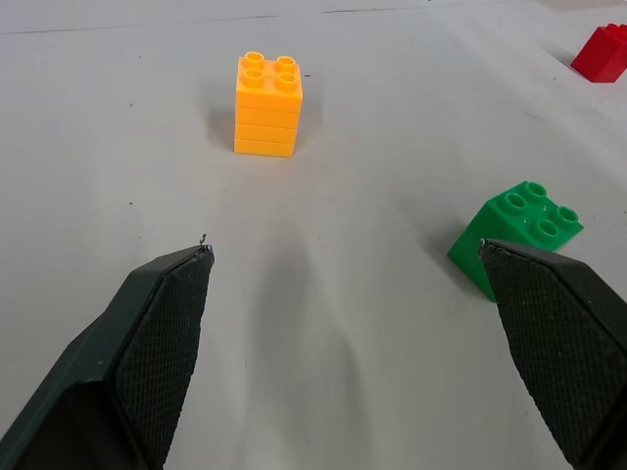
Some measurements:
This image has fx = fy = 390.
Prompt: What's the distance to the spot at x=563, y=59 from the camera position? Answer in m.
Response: The spot at x=563, y=59 sits about 0.399 m away.

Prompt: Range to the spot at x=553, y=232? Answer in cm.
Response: Somewhere near 16.1 cm.

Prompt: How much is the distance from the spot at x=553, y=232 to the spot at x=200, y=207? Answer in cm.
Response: Just about 15.8 cm.

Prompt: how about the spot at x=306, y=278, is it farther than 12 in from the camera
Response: No.

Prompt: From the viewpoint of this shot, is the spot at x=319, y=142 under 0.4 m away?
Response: Yes.

